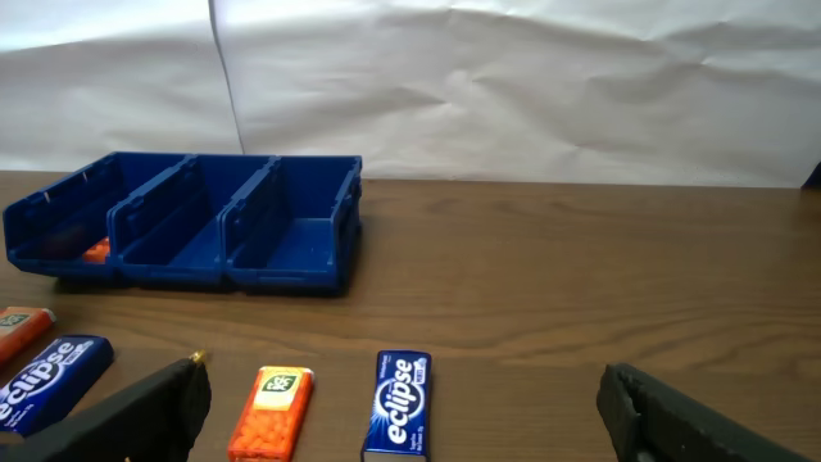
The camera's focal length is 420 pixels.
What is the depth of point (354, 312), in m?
0.371
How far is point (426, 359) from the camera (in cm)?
28.5
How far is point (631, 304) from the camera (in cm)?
38.2
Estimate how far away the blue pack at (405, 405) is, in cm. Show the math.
Actual size: about 3.4 cm
Edge pixels: (372, 405), (428, 406)
Apparent size = sqrt((428 - 372)^2 + (406 - 405)^2) = 56 px
Depth = focal length * actual size / apparent size = 420 * 3.4 / 56 = 25.5 cm
